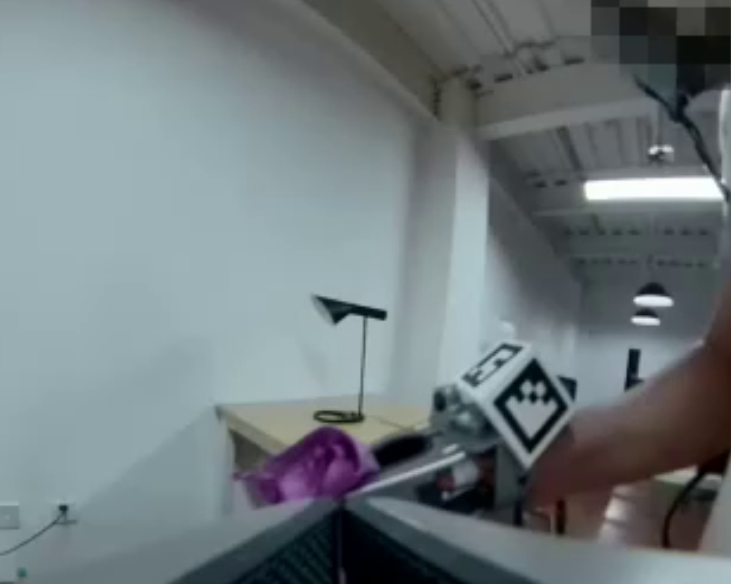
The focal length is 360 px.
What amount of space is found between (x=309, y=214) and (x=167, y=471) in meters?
1.185

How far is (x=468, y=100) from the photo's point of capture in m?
2.294

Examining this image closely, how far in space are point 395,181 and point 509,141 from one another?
63.08 inches

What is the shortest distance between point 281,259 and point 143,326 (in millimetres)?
609

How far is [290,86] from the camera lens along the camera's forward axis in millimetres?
1456

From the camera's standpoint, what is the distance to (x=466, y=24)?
5.964 ft

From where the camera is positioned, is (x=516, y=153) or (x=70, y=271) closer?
(x=70, y=271)

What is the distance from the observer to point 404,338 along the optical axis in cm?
210.9

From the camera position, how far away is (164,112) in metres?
1.053

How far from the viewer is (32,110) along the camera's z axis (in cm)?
73.2

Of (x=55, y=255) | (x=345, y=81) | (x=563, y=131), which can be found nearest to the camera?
(x=55, y=255)

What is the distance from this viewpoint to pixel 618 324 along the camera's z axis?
4.642 meters

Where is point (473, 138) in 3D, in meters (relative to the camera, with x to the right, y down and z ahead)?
(0.730, -1.020, 2.319)

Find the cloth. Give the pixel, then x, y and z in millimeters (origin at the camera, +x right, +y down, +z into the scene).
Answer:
(307, 468), at (-41, 132, 245)

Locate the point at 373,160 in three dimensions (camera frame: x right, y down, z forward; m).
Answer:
(0.053, -0.703, 1.880)

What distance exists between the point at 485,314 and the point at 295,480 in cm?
300.4

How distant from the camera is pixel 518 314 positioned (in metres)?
3.663
